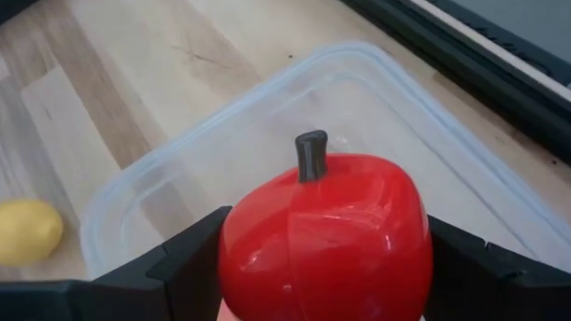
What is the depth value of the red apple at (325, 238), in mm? 63
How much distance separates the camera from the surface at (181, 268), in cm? 6.4
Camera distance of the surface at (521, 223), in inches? 4.9
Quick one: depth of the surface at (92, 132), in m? 0.248
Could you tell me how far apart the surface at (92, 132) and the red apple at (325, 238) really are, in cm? 25.2
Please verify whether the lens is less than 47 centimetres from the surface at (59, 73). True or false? True
